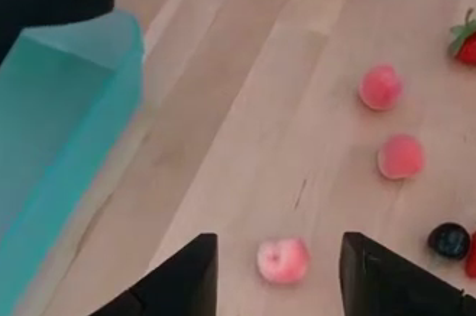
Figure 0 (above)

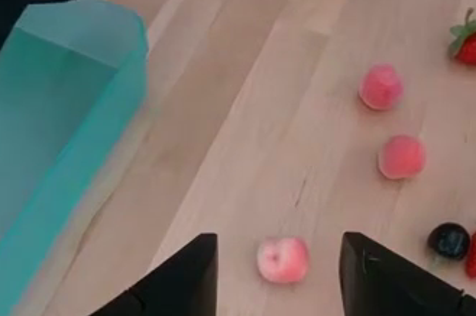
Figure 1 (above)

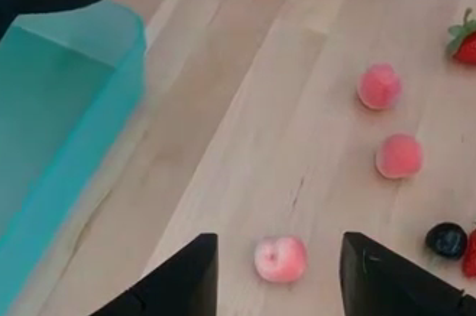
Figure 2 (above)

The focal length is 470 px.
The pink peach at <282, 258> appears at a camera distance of 11.6 inches.
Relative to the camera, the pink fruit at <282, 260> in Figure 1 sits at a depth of 11.6 inches.
